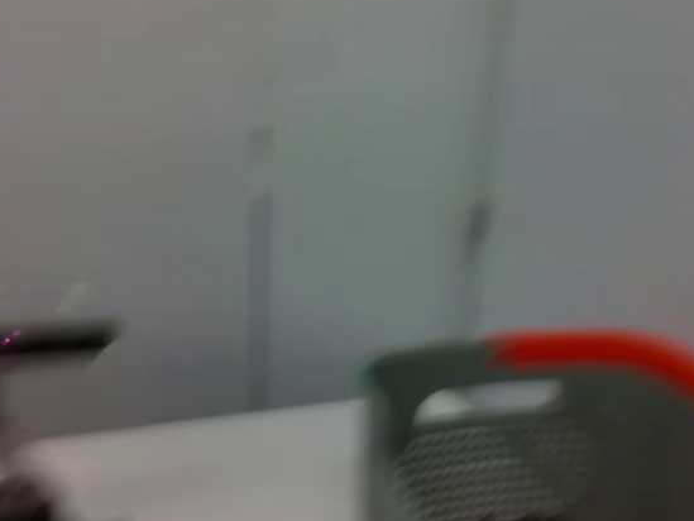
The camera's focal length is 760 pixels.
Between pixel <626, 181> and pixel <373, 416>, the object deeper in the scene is pixel <626, 181>.
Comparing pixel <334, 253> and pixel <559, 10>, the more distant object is pixel <334, 253>.
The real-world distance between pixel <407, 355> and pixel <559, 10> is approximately 39.8 cm.
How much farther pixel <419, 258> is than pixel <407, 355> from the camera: 36.2 cm.
